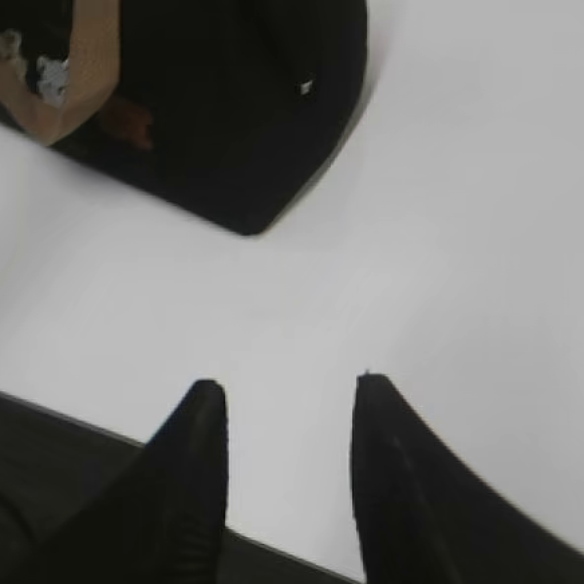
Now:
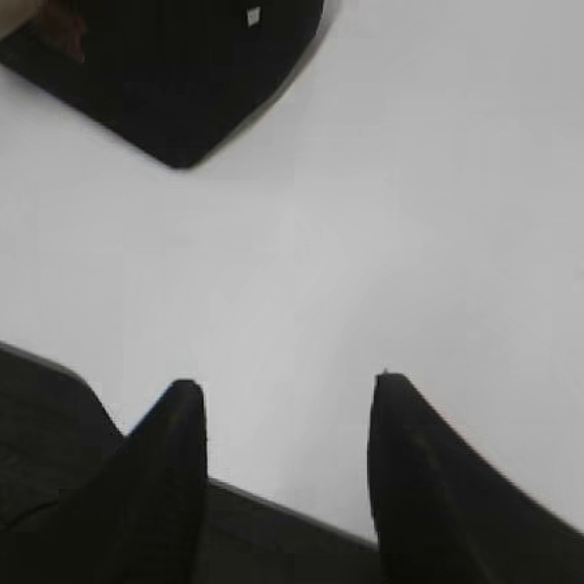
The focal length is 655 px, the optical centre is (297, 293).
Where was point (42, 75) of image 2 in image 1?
[109, 163]
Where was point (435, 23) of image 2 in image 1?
[485, 67]
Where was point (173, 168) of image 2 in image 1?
[243, 236]
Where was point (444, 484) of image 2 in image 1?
on the gripper
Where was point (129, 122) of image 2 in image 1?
[194, 200]
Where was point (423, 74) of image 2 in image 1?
[479, 119]
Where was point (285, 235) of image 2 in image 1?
[356, 295]
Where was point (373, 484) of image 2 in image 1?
on the gripper
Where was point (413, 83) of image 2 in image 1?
[469, 130]
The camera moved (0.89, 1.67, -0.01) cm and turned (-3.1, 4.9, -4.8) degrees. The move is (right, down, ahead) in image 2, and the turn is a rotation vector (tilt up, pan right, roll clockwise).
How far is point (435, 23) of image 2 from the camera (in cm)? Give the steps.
In image 1: (485, 67)
Lens distortion: small
With the camera's turn undone = (485, 67) rotated by (3.1, -4.9, 4.8) degrees = (448, 46)
Disparity in y = 46 - 23 = 23 px
Pixels from centre = 46 - 293 = -247 px
Depth = (focal length * move down - pixels from centre * move ahead) / disparity = (655 * 1.67 - (-247) * (-0.01)) / 23 = (1093.85 - 2.47) / 23 = 1091.38 / 23 = 47.5 cm
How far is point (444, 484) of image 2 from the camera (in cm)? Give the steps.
In image 1: it moves with the camera, so can't triangulate
Depth: about 8.4 cm
